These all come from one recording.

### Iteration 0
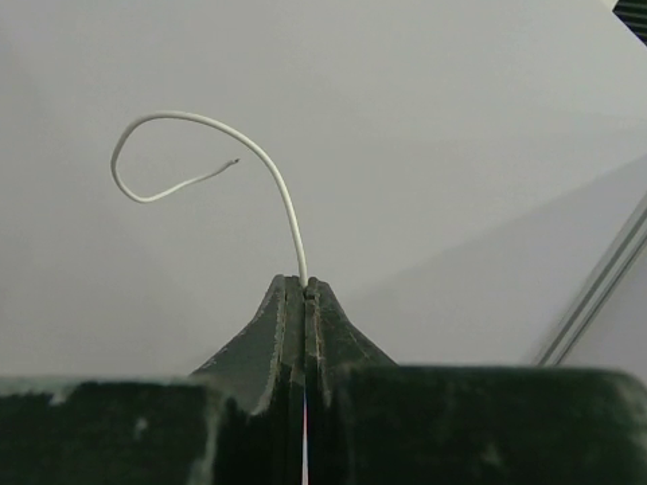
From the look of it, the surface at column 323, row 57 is 48.6 cm from the camera.

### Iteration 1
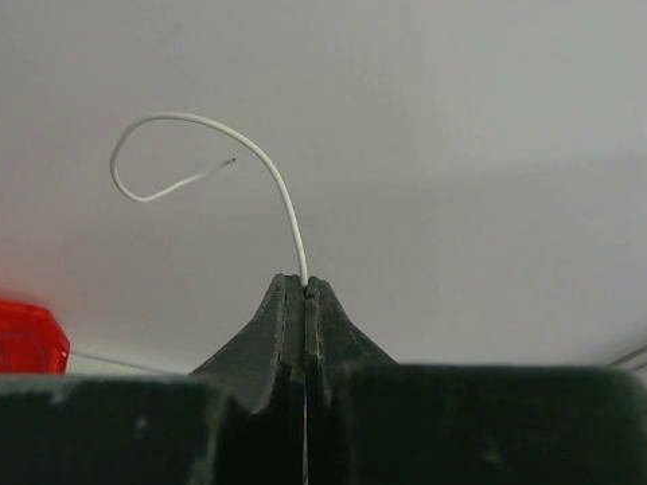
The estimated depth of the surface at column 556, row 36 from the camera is 38.8 cm.
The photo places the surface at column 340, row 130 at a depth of 41.9 cm.
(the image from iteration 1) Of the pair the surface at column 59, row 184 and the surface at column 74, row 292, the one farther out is the surface at column 74, row 292.
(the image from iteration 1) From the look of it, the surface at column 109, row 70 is 34.7 cm from the camera.
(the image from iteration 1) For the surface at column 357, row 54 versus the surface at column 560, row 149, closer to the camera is the surface at column 357, row 54.
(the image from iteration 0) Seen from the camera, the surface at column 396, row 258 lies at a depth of 64.7 cm.
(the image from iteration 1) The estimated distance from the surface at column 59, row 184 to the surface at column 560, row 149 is 42.8 cm.
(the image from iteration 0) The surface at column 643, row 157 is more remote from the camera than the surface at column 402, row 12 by 28.3 cm.
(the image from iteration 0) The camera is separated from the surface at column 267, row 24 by 44.9 cm.
